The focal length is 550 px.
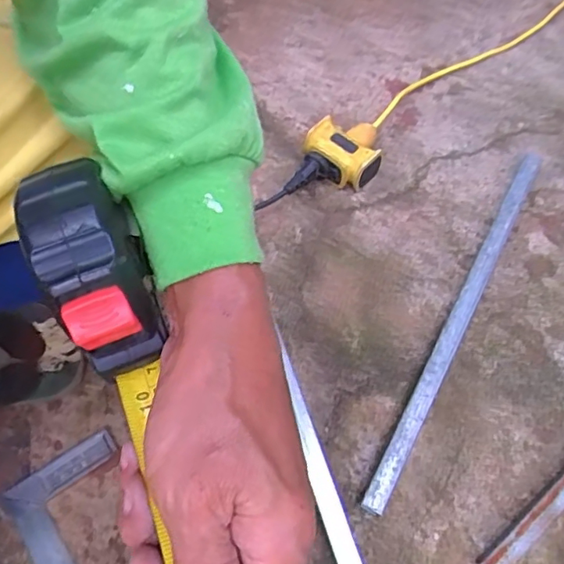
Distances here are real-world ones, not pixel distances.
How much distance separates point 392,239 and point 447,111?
0.204 m

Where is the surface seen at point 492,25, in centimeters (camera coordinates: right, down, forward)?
(28.7, -35.0, 75.1)

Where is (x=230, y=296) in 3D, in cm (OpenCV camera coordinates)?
(-1.9, 0.5, 20.7)

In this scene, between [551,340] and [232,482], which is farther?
[551,340]

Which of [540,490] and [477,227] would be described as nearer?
[540,490]

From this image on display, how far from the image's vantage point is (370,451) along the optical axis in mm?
508

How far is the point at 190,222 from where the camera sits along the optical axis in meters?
0.210

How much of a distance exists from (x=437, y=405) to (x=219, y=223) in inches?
15.12

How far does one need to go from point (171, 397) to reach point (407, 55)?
0.670m

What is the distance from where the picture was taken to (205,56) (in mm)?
228

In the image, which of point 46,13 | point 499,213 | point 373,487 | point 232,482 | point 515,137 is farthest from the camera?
point 515,137

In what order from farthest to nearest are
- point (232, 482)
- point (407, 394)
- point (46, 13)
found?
point (407, 394) → point (46, 13) → point (232, 482)

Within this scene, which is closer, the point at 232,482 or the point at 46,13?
the point at 232,482

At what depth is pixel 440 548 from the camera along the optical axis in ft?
1.543

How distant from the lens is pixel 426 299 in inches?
22.81

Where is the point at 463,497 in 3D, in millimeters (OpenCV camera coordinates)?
(161, 192, 489)

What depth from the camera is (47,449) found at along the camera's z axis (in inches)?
20.27

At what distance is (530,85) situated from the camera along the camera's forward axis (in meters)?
0.710

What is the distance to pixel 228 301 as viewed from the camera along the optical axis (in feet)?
0.675

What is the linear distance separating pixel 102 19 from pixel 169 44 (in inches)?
1.07

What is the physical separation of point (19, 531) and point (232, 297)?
40.5 centimetres

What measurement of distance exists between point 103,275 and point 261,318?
0.061 metres

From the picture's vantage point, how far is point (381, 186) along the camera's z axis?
642 millimetres
